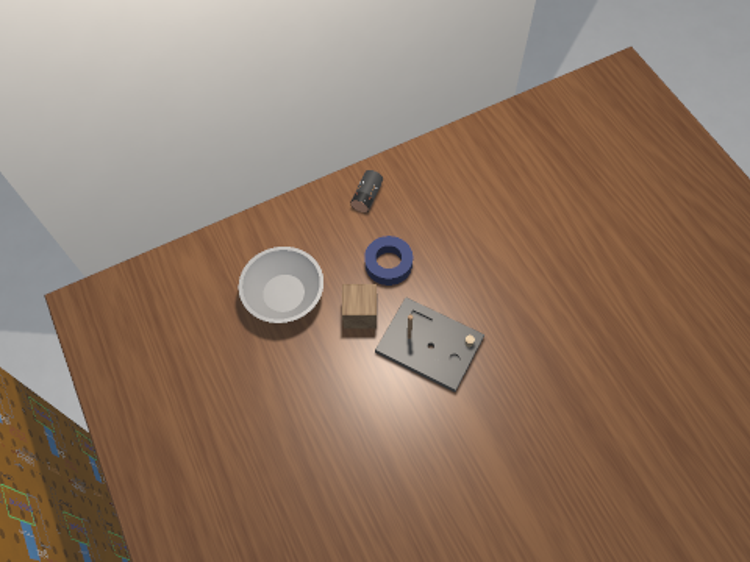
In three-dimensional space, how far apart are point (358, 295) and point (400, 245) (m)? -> 0.09
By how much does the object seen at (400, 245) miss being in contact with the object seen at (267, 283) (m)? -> 0.06
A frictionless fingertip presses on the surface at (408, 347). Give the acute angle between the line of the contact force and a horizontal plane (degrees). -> 90
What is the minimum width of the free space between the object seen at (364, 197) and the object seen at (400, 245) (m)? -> 0.05
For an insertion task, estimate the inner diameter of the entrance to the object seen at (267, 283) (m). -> 0.09
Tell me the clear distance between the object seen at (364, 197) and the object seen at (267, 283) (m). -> 0.10
